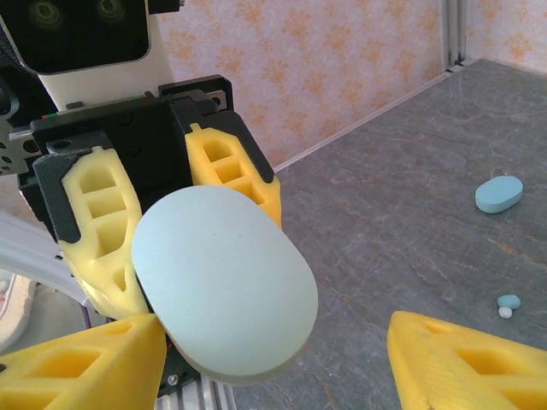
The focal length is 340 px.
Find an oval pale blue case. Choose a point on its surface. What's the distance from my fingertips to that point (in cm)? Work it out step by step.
Where the fingertips would meet: pixel (278, 327), depth ≈ 9.3 cm
Oval pale blue case: pixel (498, 194), depth ≈ 44.3 cm
Forward = object depth − fingertip depth = 44.3 − 9.3 = 35.0 cm
Right of the fingertips ≈ 29.6 cm
Down from the fingertips ≈ -4.6 cm
Total distance = √(forward² + right² + down²) = √(35.0² + 29.6² + (-4.6)²) = 46.1 cm
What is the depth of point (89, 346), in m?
0.070
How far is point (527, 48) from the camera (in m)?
0.615
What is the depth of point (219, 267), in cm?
8.6
